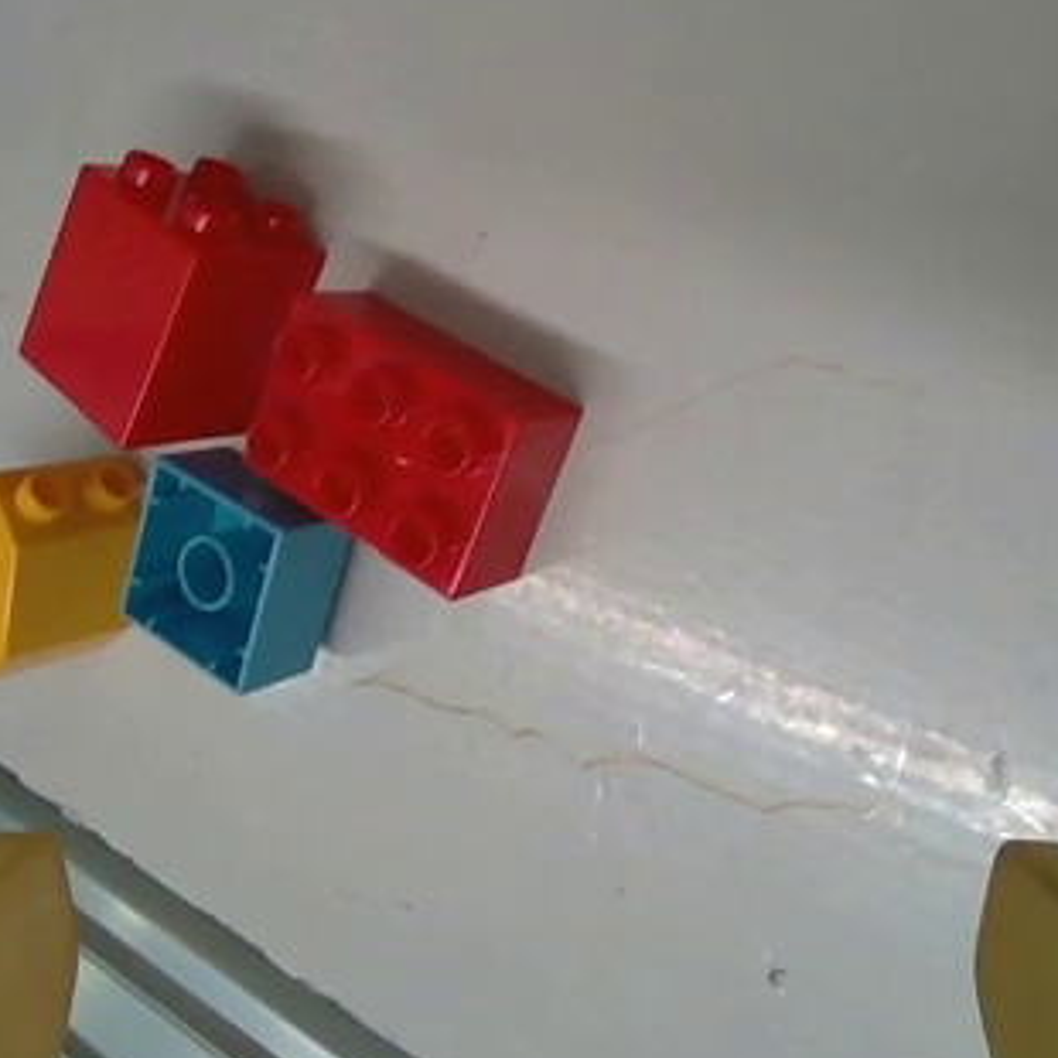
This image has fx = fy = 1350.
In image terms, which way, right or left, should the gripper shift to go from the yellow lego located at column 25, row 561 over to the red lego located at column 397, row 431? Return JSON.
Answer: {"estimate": "right"}
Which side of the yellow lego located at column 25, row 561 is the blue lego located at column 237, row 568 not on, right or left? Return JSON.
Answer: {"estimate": "left"}
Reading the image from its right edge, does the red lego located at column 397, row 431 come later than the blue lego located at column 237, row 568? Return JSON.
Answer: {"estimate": "no"}
